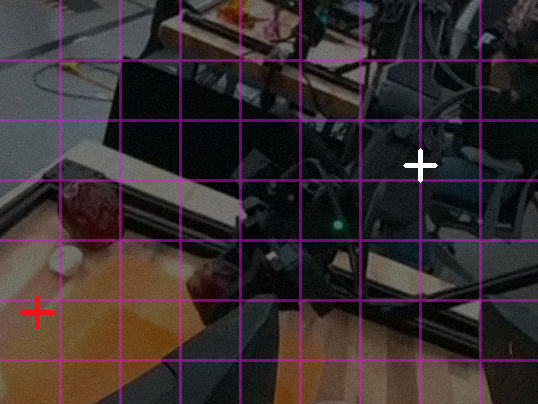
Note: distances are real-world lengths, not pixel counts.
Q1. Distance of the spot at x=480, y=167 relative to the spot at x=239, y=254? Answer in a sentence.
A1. The vector from the spot at x=239, y=254 to the spot at x=480, y=167 has a length of 1.814 m.

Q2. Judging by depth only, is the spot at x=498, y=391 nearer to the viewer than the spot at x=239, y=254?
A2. yes

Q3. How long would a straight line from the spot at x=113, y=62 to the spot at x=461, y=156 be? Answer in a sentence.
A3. The actual distance between the spot at x=113, y=62 and the spot at x=461, y=156 is close to 2.354 m.

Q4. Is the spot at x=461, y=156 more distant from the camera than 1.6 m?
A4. yes

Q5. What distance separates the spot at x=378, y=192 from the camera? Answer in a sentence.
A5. The camera is separated from the spot at x=378, y=192 by 0.382 m.

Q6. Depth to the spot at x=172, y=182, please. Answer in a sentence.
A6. Measured from the camera, the spot at x=172, y=182 is 0.880 m away.

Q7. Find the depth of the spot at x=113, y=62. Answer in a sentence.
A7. Judging by eye, the spot at x=113, y=62 is 3.514 m from the camera.

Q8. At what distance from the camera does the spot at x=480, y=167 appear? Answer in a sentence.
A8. From the lens, the spot at x=480, y=167 is about 2.063 m away.

